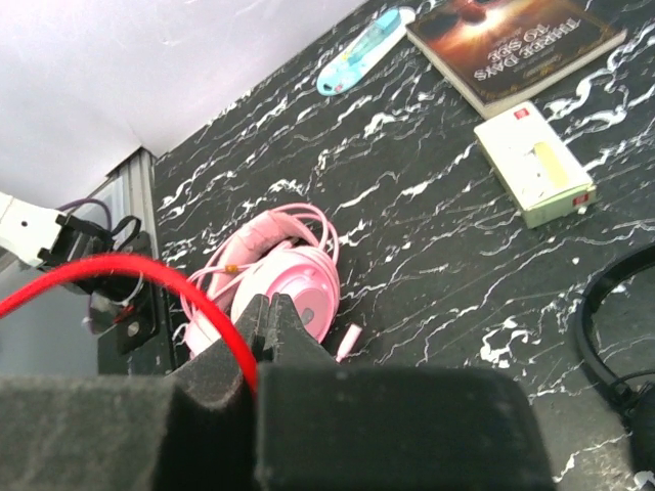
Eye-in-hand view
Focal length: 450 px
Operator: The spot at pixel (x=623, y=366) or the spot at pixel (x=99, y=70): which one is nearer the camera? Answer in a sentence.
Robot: Of the spot at pixel (x=623, y=366) and the spot at pixel (x=99, y=70), the camera is closer to the spot at pixel (x=623, y=366).
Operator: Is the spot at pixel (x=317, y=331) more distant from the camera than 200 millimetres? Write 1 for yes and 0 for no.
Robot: 1
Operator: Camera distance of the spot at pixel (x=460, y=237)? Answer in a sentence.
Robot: The spot at pixel (x=460, y=237) has a depth from the camera of 433 millimetres.
